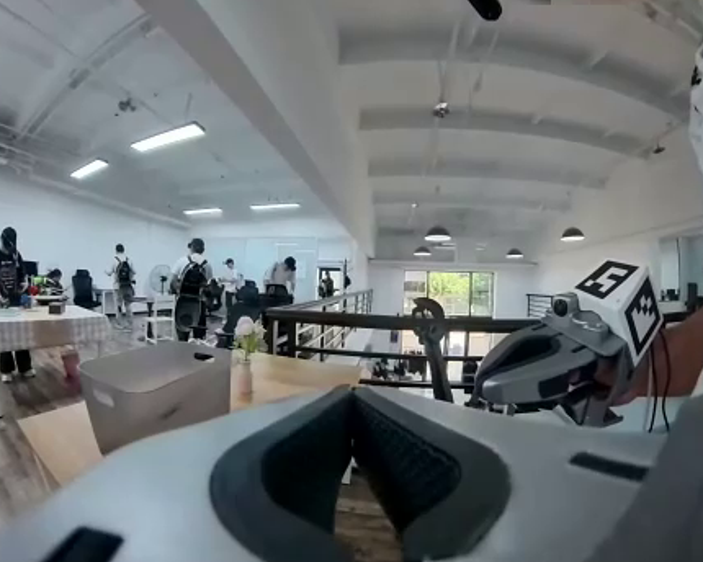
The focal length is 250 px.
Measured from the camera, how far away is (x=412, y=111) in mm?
3099

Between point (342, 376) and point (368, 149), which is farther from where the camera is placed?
point (368, 149)

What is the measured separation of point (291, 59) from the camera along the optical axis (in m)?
1.194

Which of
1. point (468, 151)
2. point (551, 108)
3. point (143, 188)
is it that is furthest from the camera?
point (143, 188)

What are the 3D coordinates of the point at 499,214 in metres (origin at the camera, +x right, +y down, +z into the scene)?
(3.816, -1.673, 5.705)

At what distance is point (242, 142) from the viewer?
148.27 inches

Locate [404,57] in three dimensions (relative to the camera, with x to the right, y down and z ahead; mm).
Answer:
(553, -2236, 1922)

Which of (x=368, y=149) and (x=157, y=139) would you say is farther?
(x=368, y=149)

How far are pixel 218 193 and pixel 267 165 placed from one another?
1993 millimetres

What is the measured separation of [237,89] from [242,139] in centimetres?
336.6

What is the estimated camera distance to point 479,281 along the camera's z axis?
558.2cm

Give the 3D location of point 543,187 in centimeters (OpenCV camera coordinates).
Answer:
(441.0, -210.1, 462.2)

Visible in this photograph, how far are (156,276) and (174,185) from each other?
2439 millimetres

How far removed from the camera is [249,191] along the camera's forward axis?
18.629ft

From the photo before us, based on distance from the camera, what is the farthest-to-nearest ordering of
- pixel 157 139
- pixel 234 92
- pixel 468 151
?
pixel 468 151, pixel 157 139, pixel 234 92

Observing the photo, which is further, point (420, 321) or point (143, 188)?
point (143, 188)

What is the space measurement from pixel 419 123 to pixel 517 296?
15.600 feet

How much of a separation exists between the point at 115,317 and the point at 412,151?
7.174m

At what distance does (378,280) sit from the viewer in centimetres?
574.0

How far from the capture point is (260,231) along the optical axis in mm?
5564

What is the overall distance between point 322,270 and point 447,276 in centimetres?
289.9

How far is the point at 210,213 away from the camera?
5537 millimetres

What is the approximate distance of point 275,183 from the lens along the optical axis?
561.3 centimetres
